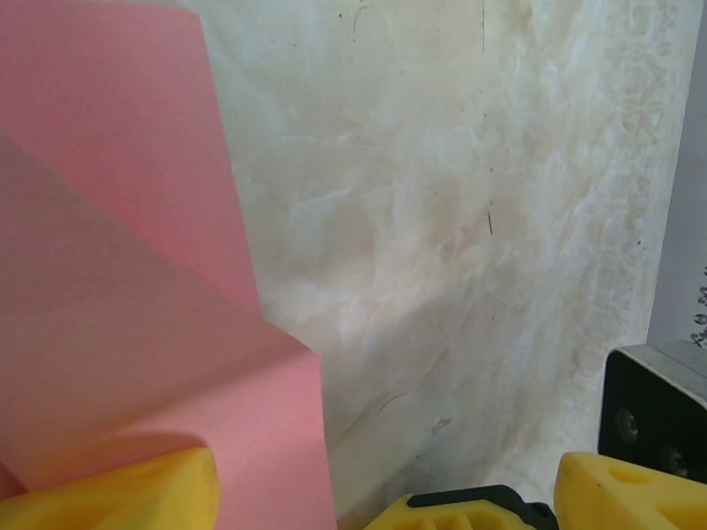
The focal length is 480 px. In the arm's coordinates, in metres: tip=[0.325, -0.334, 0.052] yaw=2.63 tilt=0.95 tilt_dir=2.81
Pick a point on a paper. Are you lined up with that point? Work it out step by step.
Paper: pixel (142, 354)
Spot straight below the gripper: (324, 443)
Offset right in the picture ~ -0.031 m
Offset up in the picture ~ 0.030 m
Picture right, in the arm's axes = (cos(yaw), sin(yaw)) = (cos(2.63), sin(2.63)) = (-0.872, 0.490)
Picture up, in the arm's axes = (-sin(yaw), cos(yaw)) = (-0.490, -0.872)
Move = offset right * picture right + offset up * picture up = -0.031 * (-0.872, 0.490) + 0.030 * (-0.490, -0.872) = (0.012, -0.041) m
Target = tip + move = (0.325, -0.334) + (0.012, -0.041) = (0.337, -0.375) m
Distance to move = sqrt(0.012**2 + (-0.041)**2) = 0.043 m
Lined up (within 0.02 m)? 0.043 >= 0.02, so no
